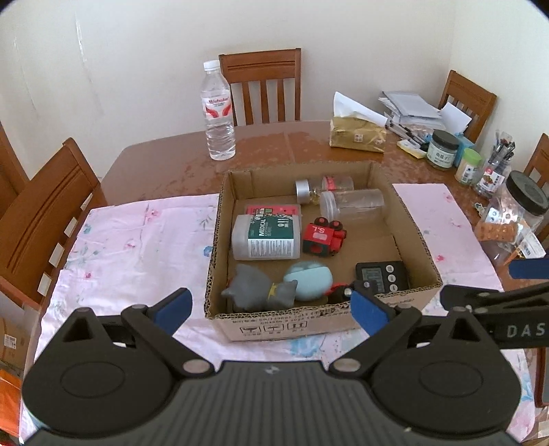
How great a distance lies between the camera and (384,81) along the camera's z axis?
1128mm

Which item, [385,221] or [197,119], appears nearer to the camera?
[385,221]

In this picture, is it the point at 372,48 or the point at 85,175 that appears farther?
the point at 372,48

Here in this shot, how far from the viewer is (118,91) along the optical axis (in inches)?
40.43

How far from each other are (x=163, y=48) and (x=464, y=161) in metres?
1.28

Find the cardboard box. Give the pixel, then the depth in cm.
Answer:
(308, 323), 24.4 cm

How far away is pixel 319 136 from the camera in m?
0.60

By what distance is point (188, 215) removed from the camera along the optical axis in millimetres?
423

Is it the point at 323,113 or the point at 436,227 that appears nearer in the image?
the point at 436,227

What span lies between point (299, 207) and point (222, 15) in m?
1.07

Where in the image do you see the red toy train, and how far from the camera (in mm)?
(322,237), 321 mm

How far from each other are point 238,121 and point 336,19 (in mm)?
737

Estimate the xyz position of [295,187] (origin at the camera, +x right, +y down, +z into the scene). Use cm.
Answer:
(3.9, -7.1, 41.8)

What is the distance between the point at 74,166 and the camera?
0.48 metres

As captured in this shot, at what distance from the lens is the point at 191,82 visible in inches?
42.39

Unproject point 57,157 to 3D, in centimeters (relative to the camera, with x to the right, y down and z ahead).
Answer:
(-50.6, -17.1, 42.8)

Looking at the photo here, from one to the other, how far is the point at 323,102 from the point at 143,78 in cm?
95.3

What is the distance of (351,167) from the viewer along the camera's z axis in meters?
0.40

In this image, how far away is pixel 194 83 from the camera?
1083mm
